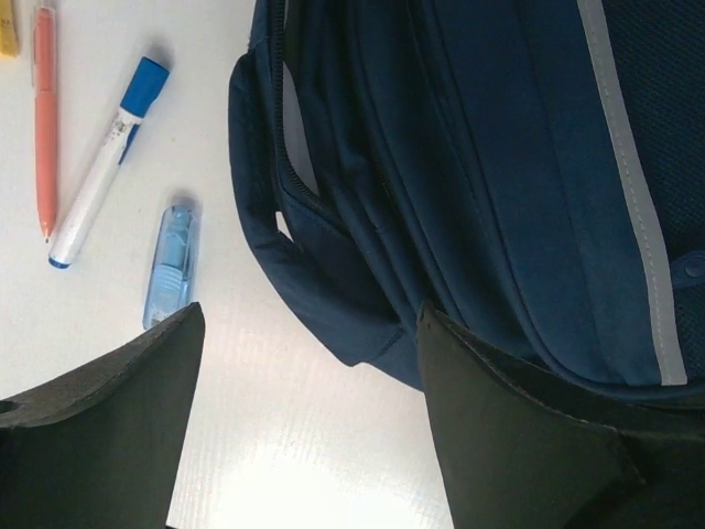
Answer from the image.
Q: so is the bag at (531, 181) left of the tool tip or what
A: No.
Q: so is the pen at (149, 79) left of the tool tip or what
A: Yes.
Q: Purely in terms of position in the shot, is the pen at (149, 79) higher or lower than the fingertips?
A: Higher.
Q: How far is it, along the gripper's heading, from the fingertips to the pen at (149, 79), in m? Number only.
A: 0.17
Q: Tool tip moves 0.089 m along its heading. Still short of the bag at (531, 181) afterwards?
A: No.
